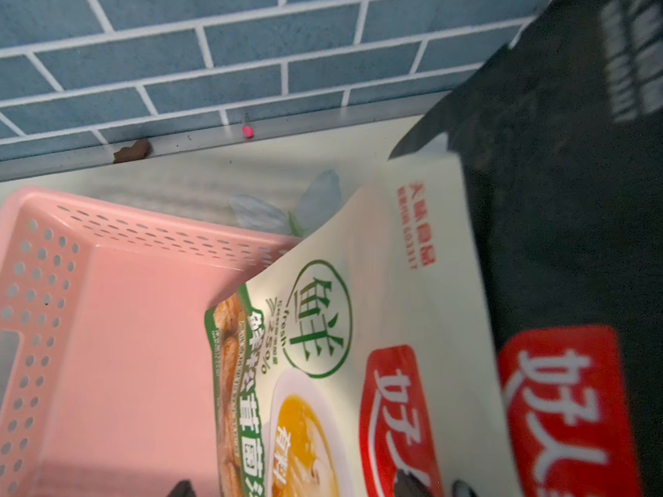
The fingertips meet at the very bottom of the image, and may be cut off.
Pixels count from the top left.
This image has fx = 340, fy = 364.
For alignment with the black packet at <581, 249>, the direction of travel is right.
